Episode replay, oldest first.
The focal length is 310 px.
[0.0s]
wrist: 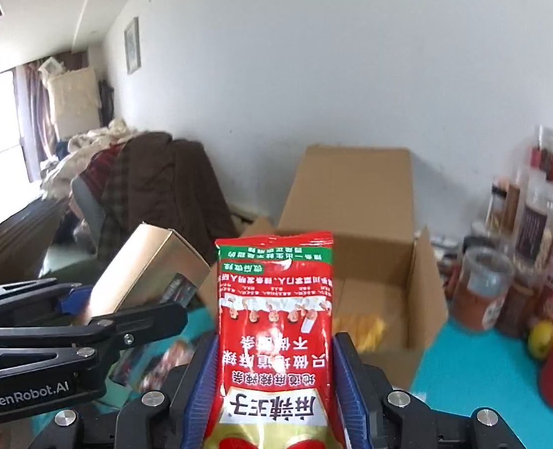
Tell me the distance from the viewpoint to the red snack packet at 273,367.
Approx. 10.5 centimeters
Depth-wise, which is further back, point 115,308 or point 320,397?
Point 115,308
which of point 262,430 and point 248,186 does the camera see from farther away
Point 248,186
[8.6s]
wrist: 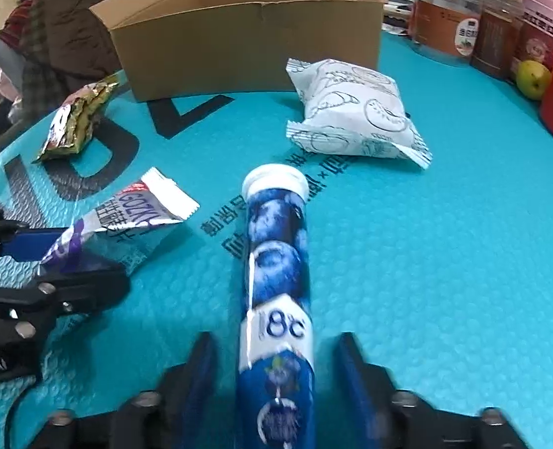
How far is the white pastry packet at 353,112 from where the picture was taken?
Approx. 16.8 centimeters
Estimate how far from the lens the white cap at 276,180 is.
Approx. 14.0 centimeters
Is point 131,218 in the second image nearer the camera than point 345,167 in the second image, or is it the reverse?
Point 131,218 in the second image
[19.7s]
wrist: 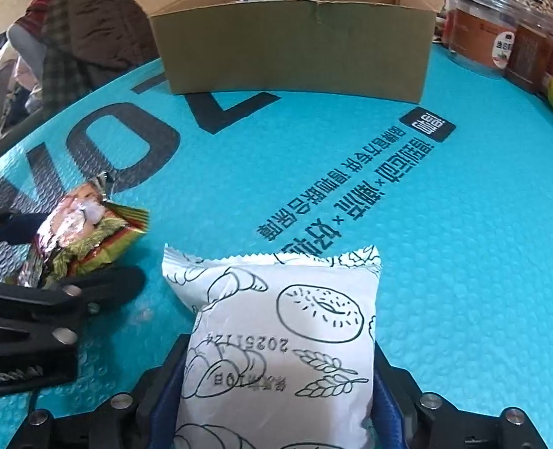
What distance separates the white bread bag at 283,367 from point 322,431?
Approx. 2.2 centimeters
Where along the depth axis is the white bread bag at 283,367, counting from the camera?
Approx. 7.7 centimeters
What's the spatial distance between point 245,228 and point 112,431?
Approx. 12.0 centimeters
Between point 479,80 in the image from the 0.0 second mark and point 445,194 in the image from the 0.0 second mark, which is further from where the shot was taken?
Point 445,194 in the image from the 0.0 second mark
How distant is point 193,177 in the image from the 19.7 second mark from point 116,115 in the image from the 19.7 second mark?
Approx. 15.5 centimeters
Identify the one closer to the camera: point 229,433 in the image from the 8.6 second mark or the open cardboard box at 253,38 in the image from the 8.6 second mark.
Point 229,433 in the image from the 8.6 second mark
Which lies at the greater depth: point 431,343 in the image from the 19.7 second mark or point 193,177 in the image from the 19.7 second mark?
Point 193,177 in the image from the 19.7 second mark
